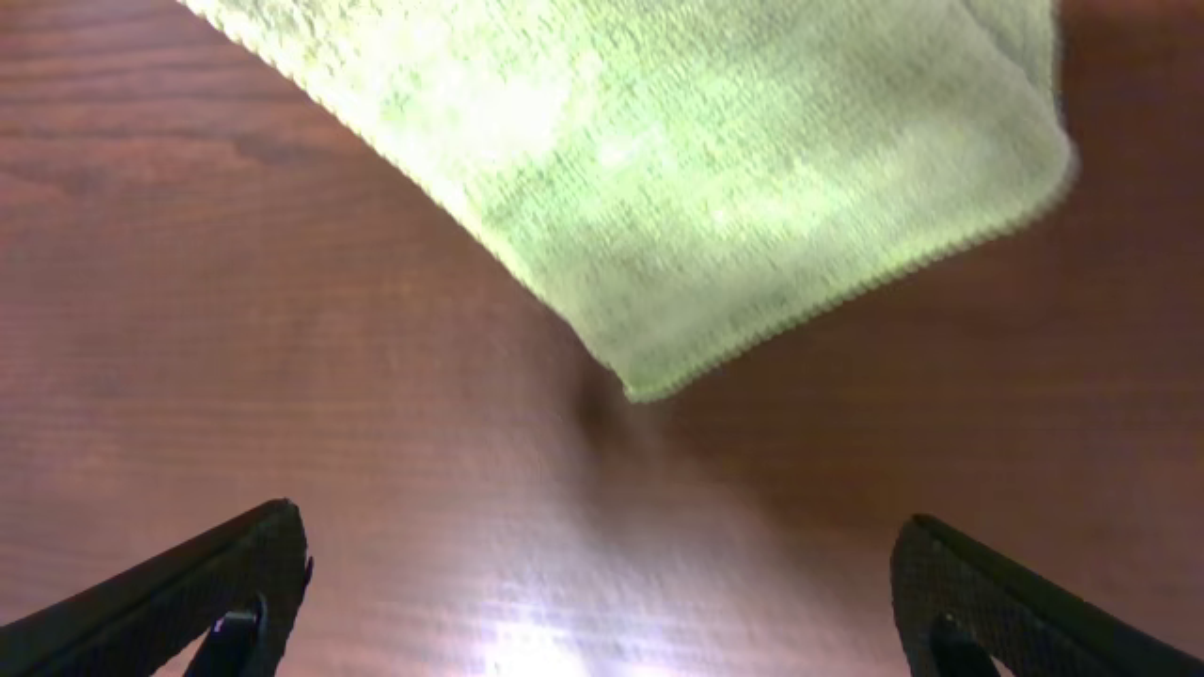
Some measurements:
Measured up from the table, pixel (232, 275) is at 0mm.
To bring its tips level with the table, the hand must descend 53mm.
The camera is 148mm above the table.
